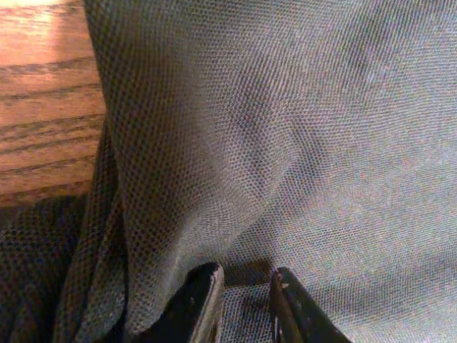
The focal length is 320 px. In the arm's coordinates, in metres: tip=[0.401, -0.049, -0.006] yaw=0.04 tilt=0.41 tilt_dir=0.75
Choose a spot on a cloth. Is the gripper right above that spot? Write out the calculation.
Cloth: at (330, 146)
Where the gripper would land: (242, 276)
Error right in the picture: about 0.027 m
Error up in the picture: about 0.039 m
Picture right, in the arm's axes = (cos(yaw), sin(yaw)) = (cos(0.04), sin(0.04)) = (0.999, 0.040)
Picture up, in the arm's axes = (-sin(yaw), cos(yaw)) = (-0.040, 0.999)
Move = error right * picture right + error up * picture up = 0.027 * (0.999, 0.040) + 0.039 * (-0.040, 0.999) = (0.025, 0.040) m
New position = tip + move = (0.401, -0.049) + (0.025, 0.040) = (0.426, -0.009) m
Length of the move = sqrt(0.025^2 + 0.040^2) = 0.047 m
Lined up (within 0.02 m)? 0.047 >= 0.02, so no
